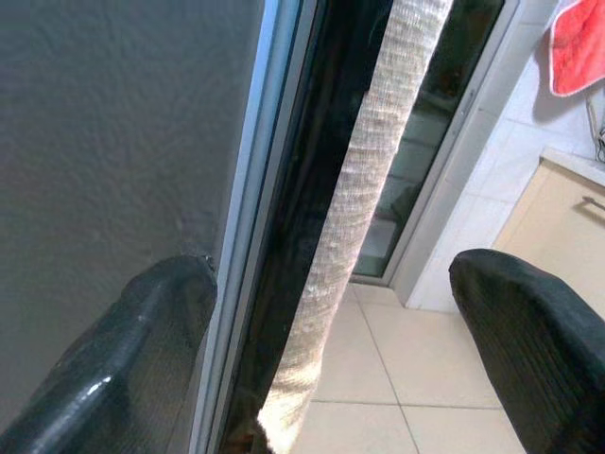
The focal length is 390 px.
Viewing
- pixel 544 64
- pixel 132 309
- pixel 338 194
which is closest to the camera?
pixel 132 309

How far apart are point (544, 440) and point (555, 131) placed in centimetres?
130.5

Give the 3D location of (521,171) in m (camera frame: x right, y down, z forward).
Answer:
(0.666, -0.174, 1.183)

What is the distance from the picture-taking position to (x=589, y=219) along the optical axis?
1025 millimetres

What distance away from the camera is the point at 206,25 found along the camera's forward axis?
0.07m

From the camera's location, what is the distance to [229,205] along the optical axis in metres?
0.08

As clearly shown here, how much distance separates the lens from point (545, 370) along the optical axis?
0.06m

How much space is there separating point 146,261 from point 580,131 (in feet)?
4.50

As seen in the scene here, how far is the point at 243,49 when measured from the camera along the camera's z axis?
0.248ft

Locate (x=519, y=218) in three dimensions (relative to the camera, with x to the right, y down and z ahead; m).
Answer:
(0.686, -0.028, 1.230)

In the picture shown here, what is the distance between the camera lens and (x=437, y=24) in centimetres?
7.9

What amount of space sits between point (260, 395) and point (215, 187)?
0.207 feet

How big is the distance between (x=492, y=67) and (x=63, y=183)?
1261mm

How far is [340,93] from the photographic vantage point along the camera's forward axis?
0.08 meters

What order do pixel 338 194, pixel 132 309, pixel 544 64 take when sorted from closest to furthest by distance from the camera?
pixel 132 309 < pixel 338 194 < pixel 544 64

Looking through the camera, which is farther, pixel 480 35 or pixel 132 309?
pixel 480 35

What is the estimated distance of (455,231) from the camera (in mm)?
1265

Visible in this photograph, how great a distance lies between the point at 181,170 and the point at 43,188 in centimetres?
3.4

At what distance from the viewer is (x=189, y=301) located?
7.8cm

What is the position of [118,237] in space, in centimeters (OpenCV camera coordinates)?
(-4.7, 0.3, 9.6)

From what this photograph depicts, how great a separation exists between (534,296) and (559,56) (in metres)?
1.17

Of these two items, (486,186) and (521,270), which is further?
(486,186)

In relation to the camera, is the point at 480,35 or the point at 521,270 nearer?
the point at 521,270
